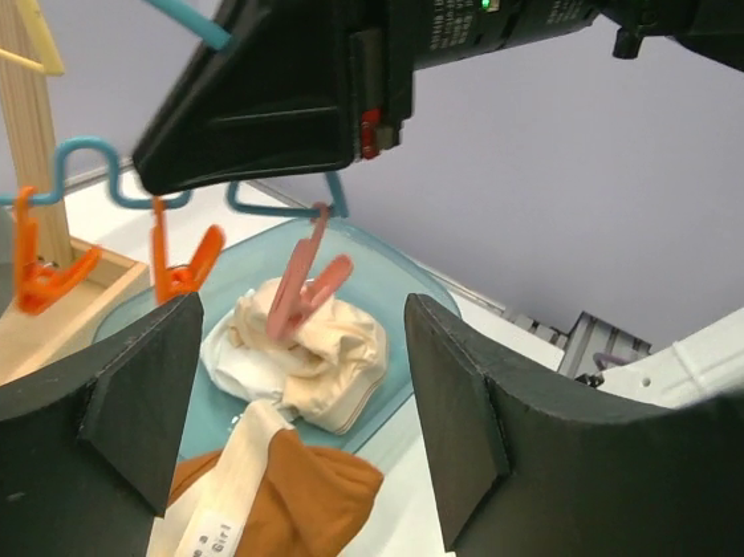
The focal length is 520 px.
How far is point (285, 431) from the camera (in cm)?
38.0
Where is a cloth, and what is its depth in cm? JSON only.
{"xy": [321, 377], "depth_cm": 50.8}
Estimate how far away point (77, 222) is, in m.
0.73
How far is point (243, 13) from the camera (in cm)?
18.2
